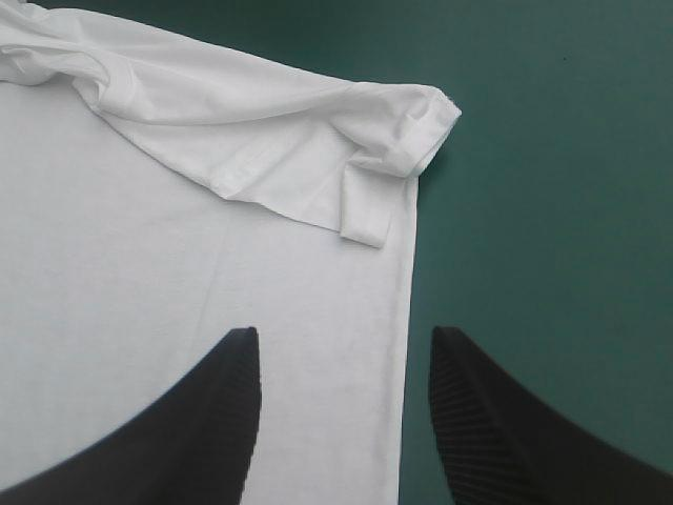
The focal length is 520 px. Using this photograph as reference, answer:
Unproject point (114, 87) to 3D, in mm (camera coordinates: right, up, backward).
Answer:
(-215, 136, -509)

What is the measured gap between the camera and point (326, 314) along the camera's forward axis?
40.3 centimetres

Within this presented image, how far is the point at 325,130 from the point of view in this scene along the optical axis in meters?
0.494

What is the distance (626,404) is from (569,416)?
41 mm

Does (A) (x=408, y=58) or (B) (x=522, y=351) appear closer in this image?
(B) (x=522, y=351)

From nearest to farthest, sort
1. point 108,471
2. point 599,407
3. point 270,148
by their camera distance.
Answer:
point 108,471, point 599,407, point 270,148

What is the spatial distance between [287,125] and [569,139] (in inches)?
10.30

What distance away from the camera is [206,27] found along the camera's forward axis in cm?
57.1

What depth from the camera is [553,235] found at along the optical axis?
0.432 meters

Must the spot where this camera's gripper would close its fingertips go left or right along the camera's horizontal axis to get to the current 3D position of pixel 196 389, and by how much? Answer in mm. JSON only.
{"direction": "left", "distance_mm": 25}

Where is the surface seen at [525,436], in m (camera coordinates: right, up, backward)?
(0.027, -0.030, -0.075)

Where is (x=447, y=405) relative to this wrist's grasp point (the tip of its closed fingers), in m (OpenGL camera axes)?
(0.021, -0.004, 0.018)

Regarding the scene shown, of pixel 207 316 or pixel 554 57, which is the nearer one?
pixel 207 316

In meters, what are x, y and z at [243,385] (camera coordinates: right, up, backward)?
(-0.018, -0.031, -0.103)

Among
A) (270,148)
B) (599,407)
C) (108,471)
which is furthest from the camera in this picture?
(270,148)

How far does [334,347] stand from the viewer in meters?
0.390

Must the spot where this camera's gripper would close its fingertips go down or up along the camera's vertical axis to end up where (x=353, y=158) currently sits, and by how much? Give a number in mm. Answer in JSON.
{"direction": "up", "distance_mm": 96}

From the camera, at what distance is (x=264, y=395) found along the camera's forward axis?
1.226ft

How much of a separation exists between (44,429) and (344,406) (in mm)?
210

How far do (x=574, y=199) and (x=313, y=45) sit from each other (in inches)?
11.89

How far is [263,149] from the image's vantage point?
1.590 ft

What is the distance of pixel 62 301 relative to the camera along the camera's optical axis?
16.34 inches

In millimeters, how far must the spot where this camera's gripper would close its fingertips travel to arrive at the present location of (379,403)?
265

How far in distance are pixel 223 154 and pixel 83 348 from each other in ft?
0.662

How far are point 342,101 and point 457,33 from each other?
0.159m

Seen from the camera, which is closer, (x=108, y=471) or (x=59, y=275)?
(x=108, y=471)

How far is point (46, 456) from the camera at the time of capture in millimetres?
358
